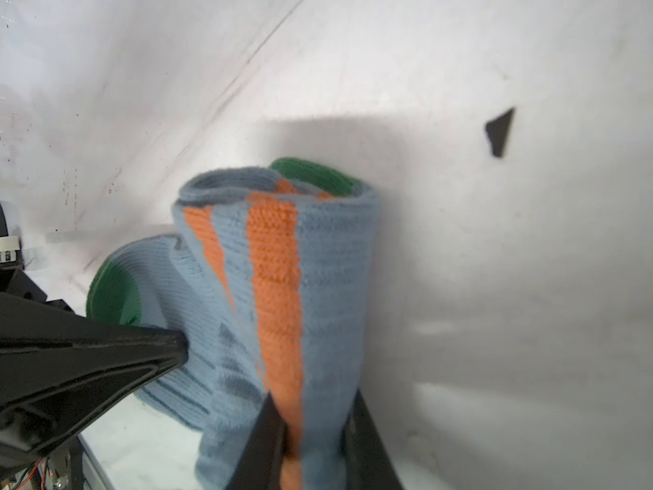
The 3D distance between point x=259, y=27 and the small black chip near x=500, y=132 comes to 9 cm.
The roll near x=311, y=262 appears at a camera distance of 7 cm.
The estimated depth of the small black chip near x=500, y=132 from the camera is 7 cm.
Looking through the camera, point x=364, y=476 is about 6 cm away.
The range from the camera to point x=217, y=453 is 10 cm.
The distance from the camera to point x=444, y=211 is 8 cm.
